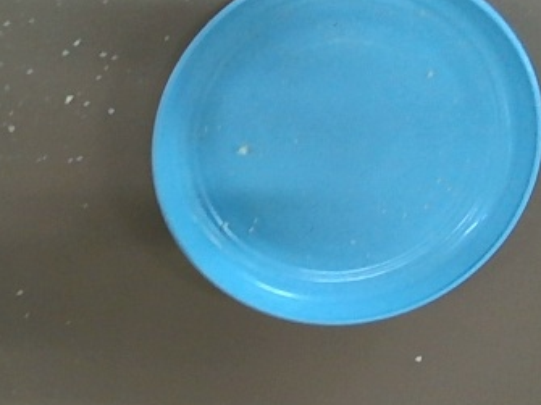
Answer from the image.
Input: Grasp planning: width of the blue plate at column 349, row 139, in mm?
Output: 195mm
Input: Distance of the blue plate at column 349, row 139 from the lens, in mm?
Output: 334mm
